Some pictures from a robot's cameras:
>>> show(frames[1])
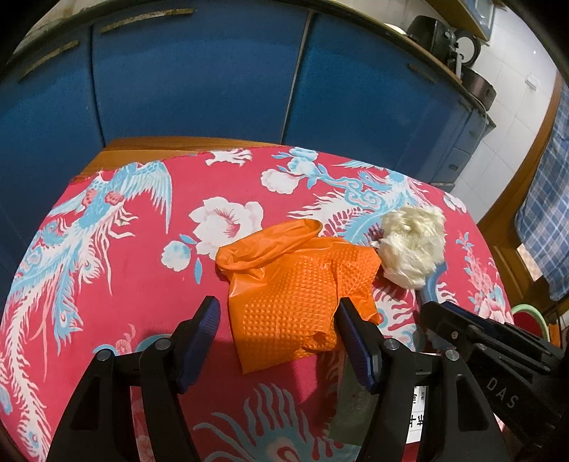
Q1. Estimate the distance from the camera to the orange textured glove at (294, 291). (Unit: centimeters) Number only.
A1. 11.0

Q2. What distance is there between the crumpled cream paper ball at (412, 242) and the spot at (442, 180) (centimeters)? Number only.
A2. 116.7

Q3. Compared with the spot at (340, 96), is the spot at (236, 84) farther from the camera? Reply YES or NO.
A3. NO

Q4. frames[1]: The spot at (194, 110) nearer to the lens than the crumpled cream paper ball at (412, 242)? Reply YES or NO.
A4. NO

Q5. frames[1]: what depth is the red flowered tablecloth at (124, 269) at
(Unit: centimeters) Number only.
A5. 12.5

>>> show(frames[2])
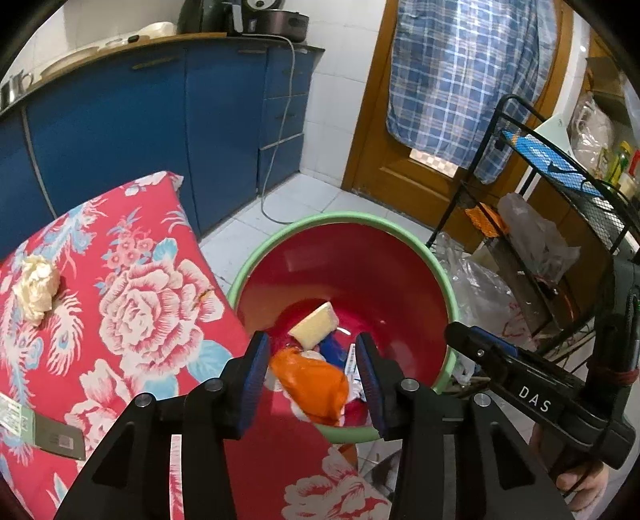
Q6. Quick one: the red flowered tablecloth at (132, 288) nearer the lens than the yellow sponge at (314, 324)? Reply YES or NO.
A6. YES

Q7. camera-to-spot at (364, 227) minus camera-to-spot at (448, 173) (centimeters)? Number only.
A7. -74.9

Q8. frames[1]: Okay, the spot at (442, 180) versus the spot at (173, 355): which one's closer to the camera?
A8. spot at (173, 355)

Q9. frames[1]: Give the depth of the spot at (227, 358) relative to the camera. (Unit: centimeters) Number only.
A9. 10.7

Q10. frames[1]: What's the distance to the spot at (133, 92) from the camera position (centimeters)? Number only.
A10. 24.2

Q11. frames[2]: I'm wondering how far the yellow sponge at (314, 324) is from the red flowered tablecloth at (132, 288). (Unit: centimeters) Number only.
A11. 31.6

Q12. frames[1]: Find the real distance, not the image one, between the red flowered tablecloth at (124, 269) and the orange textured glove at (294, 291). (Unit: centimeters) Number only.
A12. 11.8

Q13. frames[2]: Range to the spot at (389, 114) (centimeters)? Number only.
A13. 93.4

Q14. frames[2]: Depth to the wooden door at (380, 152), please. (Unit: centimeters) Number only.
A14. 113.3

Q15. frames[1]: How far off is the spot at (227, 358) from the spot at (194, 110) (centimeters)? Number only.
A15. 39.8

